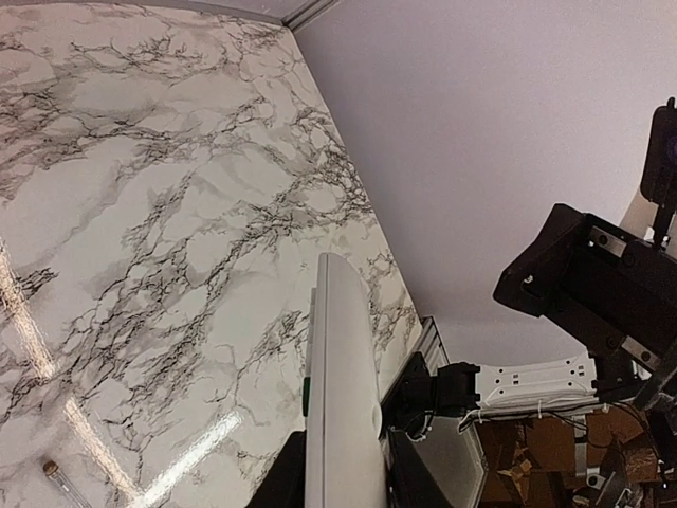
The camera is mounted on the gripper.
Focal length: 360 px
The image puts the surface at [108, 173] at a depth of 29.9 cm.
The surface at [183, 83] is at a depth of 39.5 cm.
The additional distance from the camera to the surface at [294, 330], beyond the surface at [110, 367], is 19.5 cm.
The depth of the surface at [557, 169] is 54.4 cm.
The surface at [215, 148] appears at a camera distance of 42.0 cm.
